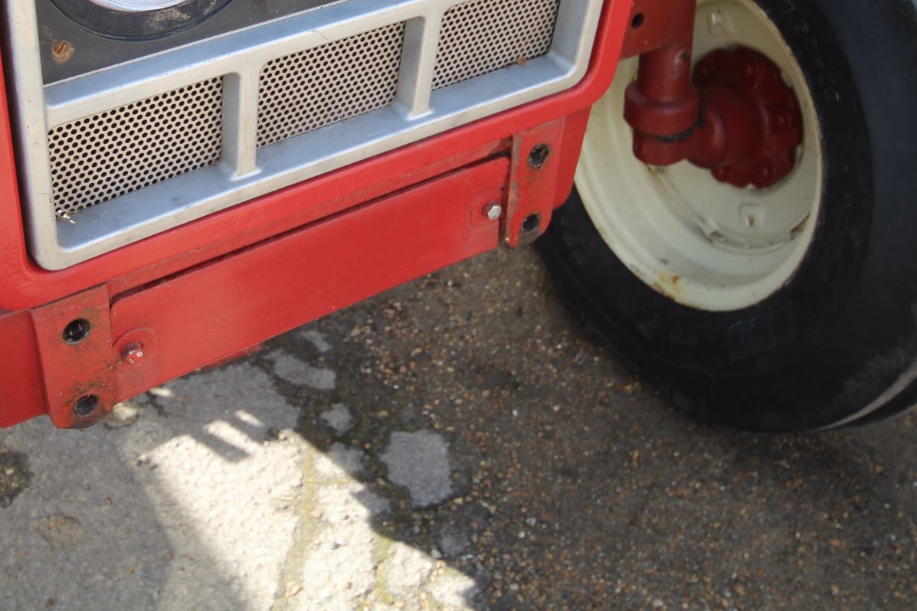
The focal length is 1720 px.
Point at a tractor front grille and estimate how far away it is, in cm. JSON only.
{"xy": [287, 99], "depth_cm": 130.3}
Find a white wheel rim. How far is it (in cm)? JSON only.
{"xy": [687, 199], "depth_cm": 194.3}
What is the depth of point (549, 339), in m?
2.028
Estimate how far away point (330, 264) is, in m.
1.401
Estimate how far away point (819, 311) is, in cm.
168.9
